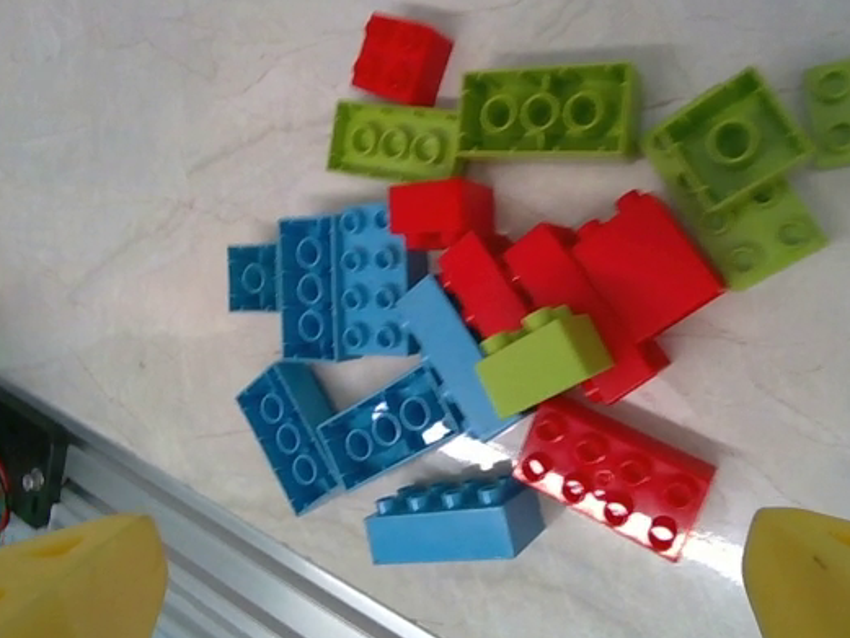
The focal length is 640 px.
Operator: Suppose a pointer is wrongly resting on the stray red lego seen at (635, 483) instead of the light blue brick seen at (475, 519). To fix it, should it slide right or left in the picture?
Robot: left
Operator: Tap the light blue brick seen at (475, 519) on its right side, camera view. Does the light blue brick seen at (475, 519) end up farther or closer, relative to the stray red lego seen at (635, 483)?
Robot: farther
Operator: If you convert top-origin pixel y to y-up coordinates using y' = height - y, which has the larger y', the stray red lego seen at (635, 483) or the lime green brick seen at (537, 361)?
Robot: the lime green brick
